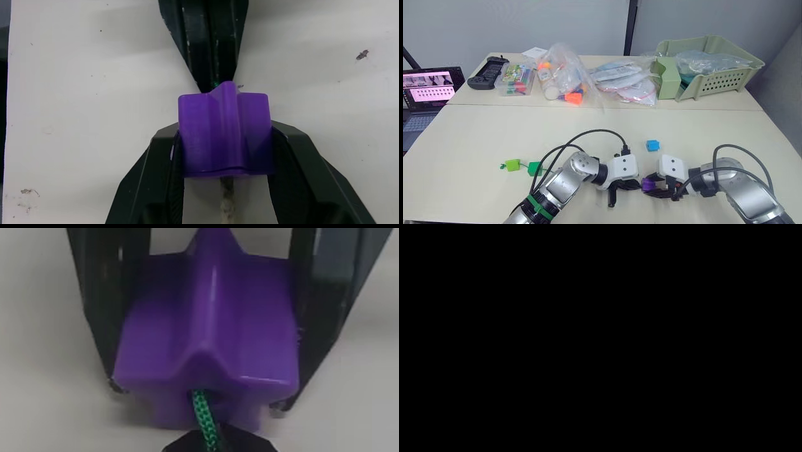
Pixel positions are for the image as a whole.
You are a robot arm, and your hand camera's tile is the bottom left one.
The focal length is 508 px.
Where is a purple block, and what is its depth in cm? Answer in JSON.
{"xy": [205, 335], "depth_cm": 8.2}
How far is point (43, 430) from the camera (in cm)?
10.4
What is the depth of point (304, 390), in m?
0.11
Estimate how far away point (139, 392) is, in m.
0.09
